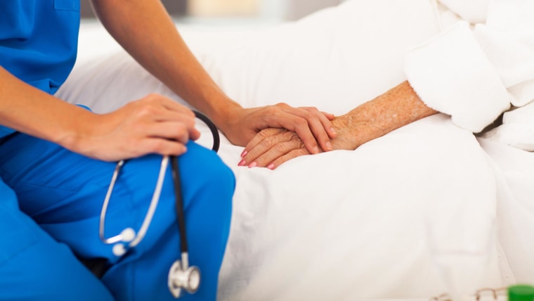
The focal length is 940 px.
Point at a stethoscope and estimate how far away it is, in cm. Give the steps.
Pixel: (133, 238)
Opposite edges: (173, 295), (195, 111)
Span in the image = √((195 − 173)² + (295 − 111)²) = 185 px
Actual span ≈ 21.9 cm
Distance = focal length × actual span / span in the image = 940 × 21.9 / 185 = 111.3 cm
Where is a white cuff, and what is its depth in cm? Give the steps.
Pixel: (457, 78)
Opposite edges: (424, 44), (495, 119)
Span in the image = √((495 − 424)² + (119 − 44)²) = 103 px
Actual span ≈ 15.6 cm
Distance = focal length × actual span / span in the image = 940 × 15.6 / 103 = 142.4 cm
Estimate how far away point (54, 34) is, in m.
1.451
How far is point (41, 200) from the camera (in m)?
1.250
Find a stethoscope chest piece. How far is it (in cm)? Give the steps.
Pixel: (183, 278)
Opposite edges: (168, 285), (199, 271)
Span in the image = √((199 − 168)² + (285 − 271)²) = 34 px
Actual span ≈ 4.0 cm
Distance = focal length × actual span / span in the image = 940 × 4.0 / 34 = 110.6 cm
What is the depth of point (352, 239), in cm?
127.0
